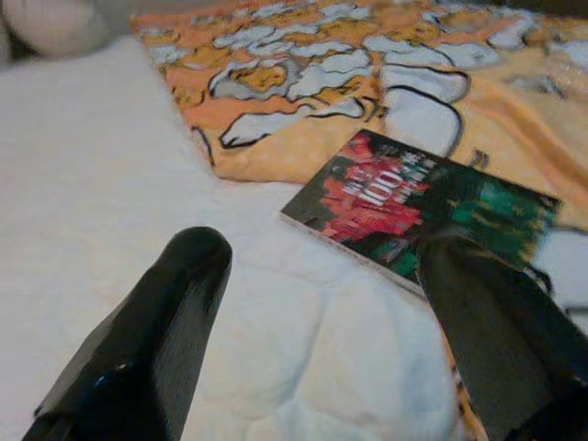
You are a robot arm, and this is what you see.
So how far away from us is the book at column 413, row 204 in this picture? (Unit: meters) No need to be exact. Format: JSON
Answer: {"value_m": 0.33}
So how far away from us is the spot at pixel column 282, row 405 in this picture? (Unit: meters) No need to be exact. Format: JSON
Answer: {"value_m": 0.24}
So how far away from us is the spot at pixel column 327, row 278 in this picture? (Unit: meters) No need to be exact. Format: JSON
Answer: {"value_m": 0.31}
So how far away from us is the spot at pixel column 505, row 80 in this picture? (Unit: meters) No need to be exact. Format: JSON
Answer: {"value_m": 0.54}
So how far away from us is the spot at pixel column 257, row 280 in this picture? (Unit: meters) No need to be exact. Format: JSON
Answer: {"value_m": 0.31}
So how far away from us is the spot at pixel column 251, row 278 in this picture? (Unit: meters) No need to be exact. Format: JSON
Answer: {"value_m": 0.31}
